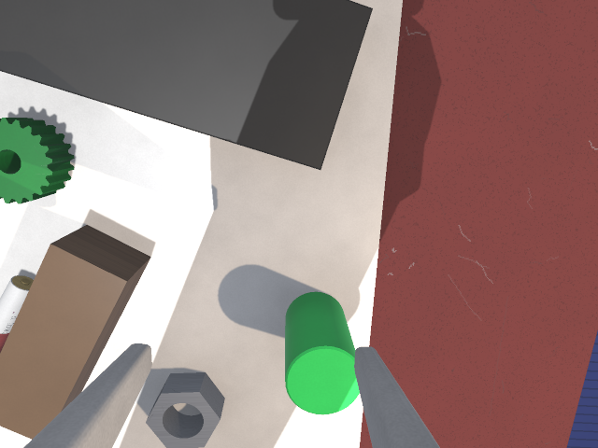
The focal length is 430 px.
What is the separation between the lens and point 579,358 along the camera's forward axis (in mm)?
278

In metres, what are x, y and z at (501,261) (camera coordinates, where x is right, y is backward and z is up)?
(0.124, -0.260, -0.023)

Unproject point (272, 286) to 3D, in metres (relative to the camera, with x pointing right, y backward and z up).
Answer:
(-0.016, -0.257, -0.037)

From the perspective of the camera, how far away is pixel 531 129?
0.242 m

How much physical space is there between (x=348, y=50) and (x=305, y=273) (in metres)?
0.125

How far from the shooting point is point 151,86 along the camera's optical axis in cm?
20.6

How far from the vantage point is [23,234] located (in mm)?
245

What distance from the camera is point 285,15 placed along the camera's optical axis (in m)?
0.200

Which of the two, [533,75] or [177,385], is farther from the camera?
[177,385]

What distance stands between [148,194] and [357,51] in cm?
13.7

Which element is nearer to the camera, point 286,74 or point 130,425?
point 286,74

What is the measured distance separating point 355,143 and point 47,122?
168mm

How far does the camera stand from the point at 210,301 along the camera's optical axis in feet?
0.846

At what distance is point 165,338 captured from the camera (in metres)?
0.263

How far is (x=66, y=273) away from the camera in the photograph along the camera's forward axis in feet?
0.689

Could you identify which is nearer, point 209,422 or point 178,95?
point 178,95

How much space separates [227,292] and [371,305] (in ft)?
0.290
